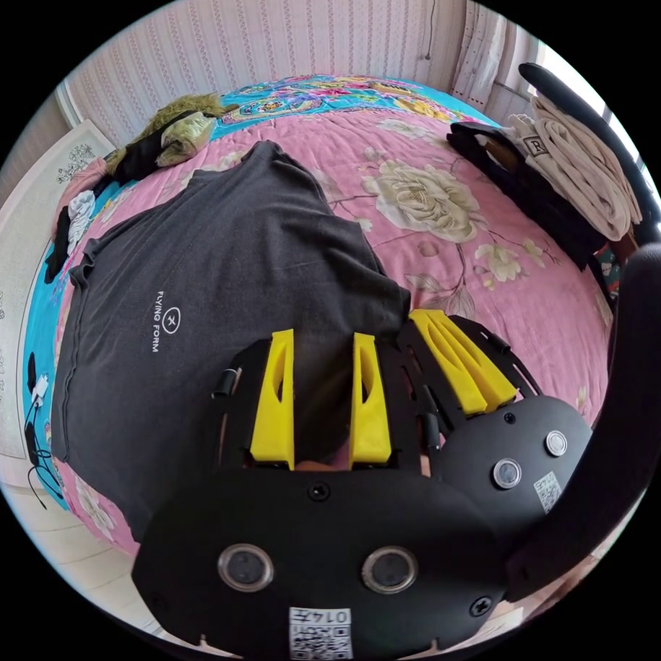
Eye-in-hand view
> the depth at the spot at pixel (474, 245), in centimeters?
That's 20.5 cm.
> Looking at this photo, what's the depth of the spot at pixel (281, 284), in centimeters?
Approximately 18.8 cm.
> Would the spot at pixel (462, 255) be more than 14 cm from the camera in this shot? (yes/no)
Yes
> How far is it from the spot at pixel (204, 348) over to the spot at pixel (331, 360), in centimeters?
My estimate is 11.7 cm.
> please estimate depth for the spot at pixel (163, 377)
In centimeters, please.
Estimated at 15.3 cm.
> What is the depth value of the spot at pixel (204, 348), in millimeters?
I'd say 164 mm.
